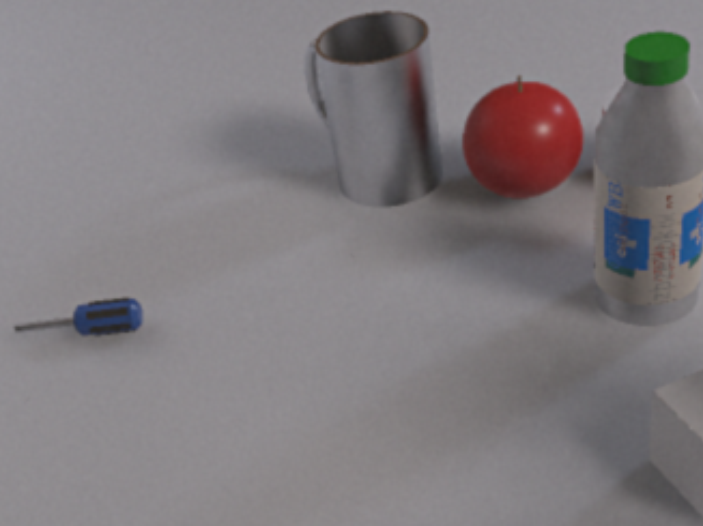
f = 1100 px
i need the depth for the spot at (26, 357)
Options: 103.6 centimeters | 66.0 centimeters
66.0 centimeters
i need the depth for the spot at (269, 129)
Options: 39.9 centimeters | 83.7 centimeters
83.7 centimeters
i need the depth for the screwdriver at (97, 318)
Options: 44.6 centimeters | 65.4 centimeters | 95.9 centimeters | 30.4 centimeters
65.4 centimeters
i need the depth for the mug at (377, 106)
Options: 68.8 centimeters | 34.3 centimeters
68.8 centimeters
